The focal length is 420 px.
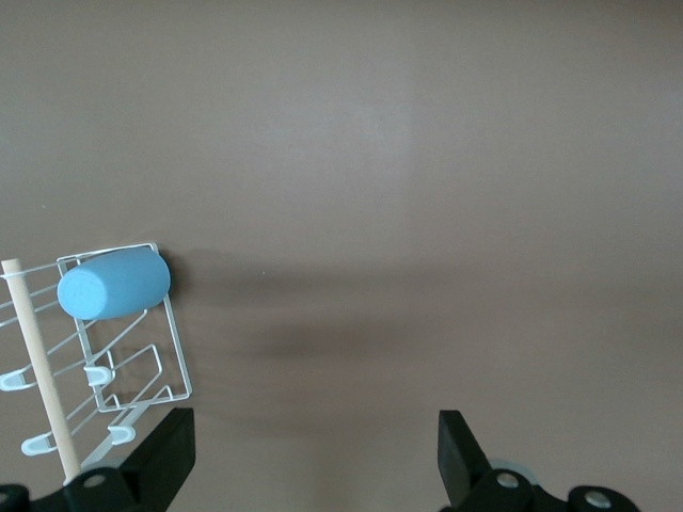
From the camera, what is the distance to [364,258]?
0.565 meters

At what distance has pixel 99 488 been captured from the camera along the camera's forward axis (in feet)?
0.331

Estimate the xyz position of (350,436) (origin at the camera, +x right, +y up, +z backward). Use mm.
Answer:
(8, -261, -610)

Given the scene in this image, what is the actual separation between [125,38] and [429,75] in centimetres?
38.6

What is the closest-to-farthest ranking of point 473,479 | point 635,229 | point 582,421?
point 473,479 → point 635,229 → point 582,421

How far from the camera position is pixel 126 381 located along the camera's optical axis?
1.942ft

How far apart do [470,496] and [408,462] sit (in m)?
0.574

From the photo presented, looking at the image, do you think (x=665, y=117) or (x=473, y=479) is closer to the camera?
(x=473, y=479)

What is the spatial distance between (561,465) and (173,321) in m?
0.613

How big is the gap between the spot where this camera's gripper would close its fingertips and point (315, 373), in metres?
0.441

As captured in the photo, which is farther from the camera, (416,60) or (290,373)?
(290,373)

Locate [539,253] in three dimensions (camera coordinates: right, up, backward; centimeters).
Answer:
(26.8, 1.0, -56.6)

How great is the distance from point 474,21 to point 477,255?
0.298 m

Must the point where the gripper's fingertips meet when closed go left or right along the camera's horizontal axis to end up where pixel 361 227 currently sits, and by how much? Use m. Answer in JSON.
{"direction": "right", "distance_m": 0.032}

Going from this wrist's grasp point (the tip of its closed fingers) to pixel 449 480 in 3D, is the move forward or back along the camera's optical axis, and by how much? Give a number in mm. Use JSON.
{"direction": "back", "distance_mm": 35}

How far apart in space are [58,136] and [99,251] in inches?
6.17

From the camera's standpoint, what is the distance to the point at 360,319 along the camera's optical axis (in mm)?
580

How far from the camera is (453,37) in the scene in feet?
1.697

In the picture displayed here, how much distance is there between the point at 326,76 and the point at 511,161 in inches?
10.48

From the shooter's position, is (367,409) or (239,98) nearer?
(239,98)

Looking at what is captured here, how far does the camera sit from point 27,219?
21.69 inches

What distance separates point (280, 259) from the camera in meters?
0.564

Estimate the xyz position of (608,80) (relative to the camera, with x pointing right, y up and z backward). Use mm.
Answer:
(340, 232, -528)

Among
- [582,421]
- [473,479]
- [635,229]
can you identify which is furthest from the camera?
[582,421]

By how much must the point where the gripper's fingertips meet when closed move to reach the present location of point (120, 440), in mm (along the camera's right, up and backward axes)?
(-235, -134, -283)

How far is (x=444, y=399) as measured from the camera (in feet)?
1.973

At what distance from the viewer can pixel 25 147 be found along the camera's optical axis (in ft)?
1.757
